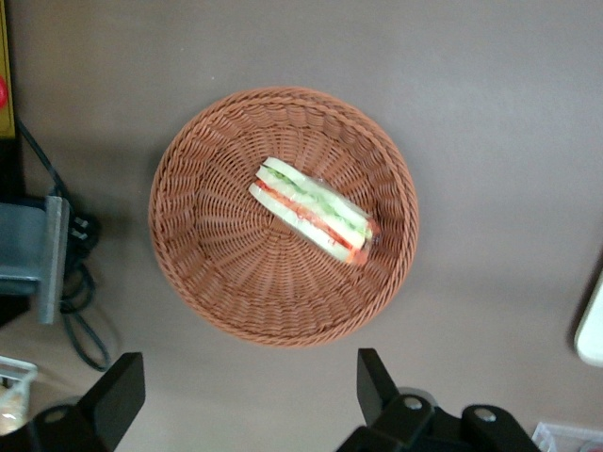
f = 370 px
<question>What's the depth of the point at column 190, row 154 in this frame (millimeters)? Reply in plain English.</question>
<answer>Seen from the camera, the point at column 190, row 154 lies at a depth of 393 millimetres.</answer>
<question>Estimate the distance between the camera and the point at column 199, row 409. (in millimeters) Reply in plain English.</question>
<answer>The depth of the point at column 199, row 409 is 541 millimetres.</answer>
<question>What's the distance from my viewpoint to the point at column 423, row 204 (millimeters)? Reply in plain English.</question>
<answer>Seen from the camera, the point at column 423, row 204 lies at a depth of 440 millimetres.</answer>
<question>What's the camera's distance to the point at column 339, row 179 (millimeters)? Reply in plain English.</question>
<answer>The point at column 339, row 179 lies at roughly 421 millimetres from the camera.</answer>
<question>Less than 270 millimetres from the camera: is that where the point at column 238, row 211 is?</question>
<answer>No.</answer>
<question>So how far away from us is the point at column 402, row 274 in this picture (millimeters)? Reply in plain English.</question>
<answer>Seen from the camera, the point at column 402, row 274 lies at a depth of 408 millimetres.</answer>
<question>Please report the distance between the lens and the point at column 373, row 251. (in millimeters) Reply in plain English.</question>
<answer>The point at column 373, row 251 has a depth from the camera of 442 millimetres.</answer>
